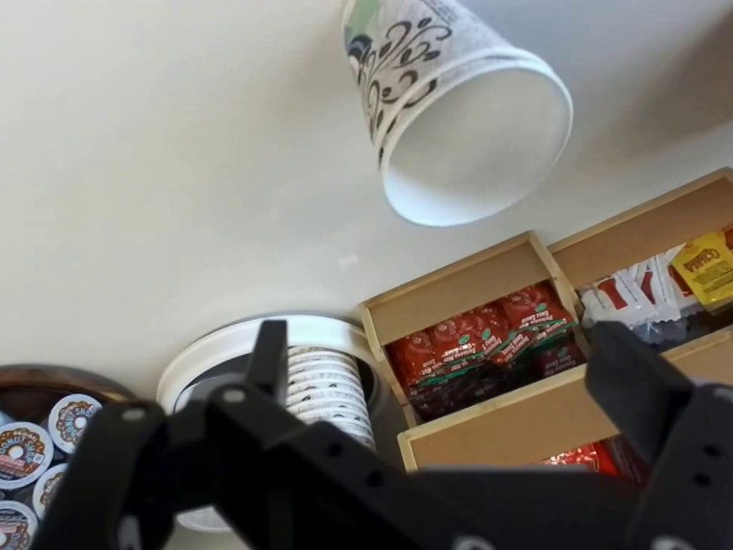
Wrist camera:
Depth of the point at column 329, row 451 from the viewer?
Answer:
9.0 cm or so.
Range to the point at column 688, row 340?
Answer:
45.7 cm.
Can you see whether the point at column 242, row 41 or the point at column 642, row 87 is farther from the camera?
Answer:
I think the point at column 642, row 87.
